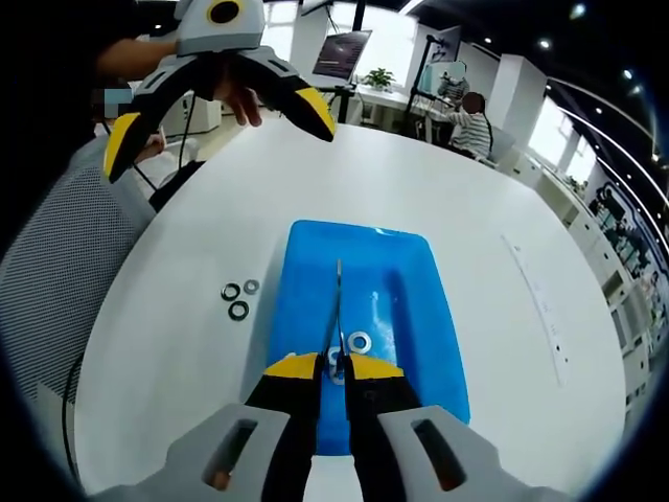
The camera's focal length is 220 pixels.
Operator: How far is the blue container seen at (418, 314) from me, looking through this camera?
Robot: 17.5 cm from the camera.
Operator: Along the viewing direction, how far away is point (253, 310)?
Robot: That's 17.7 cm.
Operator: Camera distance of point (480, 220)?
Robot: Around 34.7 cm.
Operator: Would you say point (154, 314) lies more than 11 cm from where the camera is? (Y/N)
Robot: Y
